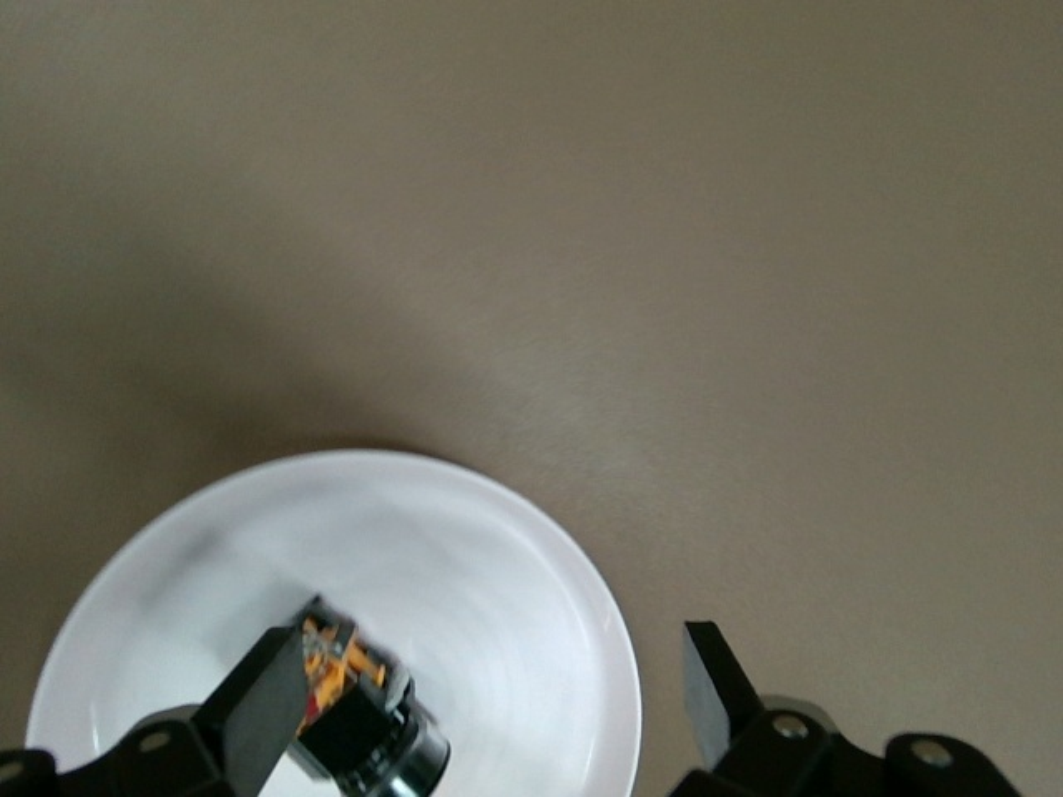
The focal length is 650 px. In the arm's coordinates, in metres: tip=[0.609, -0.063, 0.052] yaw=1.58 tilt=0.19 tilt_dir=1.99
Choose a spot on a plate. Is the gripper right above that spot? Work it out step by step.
Plate: pixel (500, 581)
Spot straight below the gripper: (474, 574)
Gap right in the image ≈ 0.008 m
Gap up in the image ≈ -0.003 m
Image right, in the arm's axes = (cos(yaw), sin(yaw)) = (cos(1.58), sin(1.58)) = (-0.009, 1.000)
Image up, in the arm's axes = (-sin(yaw), cos(yaw)) = (-1.000, -0.009)
Move = gap right · image right + gap up · image up = 0.008 · (-0.009, 1.000) + (-0.003) · (-1.000, -0.009) = (0.003, 0.008) m
New position = tip + move = (0.609, -0.063) + (0.003, 0.008) = (0.612, -0.055) m
Distance to move = √(0.003² + 0.008²) = 0.009 m
Lined up (within 0.02 m)? 0.009 < 0.02, so yes
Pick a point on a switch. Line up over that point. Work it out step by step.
Switch: pixel (354, 703)
Spot straight below the gripper: (474, 574)
Gap right in the image ≈ -0.038 m
Gap up in the image ≈ -0.028 m
Image right, in the arm's axes = (cos(yaw), sin(yaw)) = (cos(1.58), sin(1.58)) = (-0.009, 1.000)
Image up, in the arm's axes = (-sin(yaw), cos(yaw)) = (-1.000, -0.009)
Move = gap right · image right + gap up · image up = -0.038 · (-0.009, 1.000) + (-0.028) · (-1.000, -0.009) = (0.028, -0.038) m
New position = tip + move = (0.609, -0.063) + (0.028, -0.038) = (0.637, -0.101) m
Distance to move = √(0.028² + (-0.038)²) = 0.047 m
Lined up before the move (within 0.02 m)? 0.047 ≥ 0.02, so no
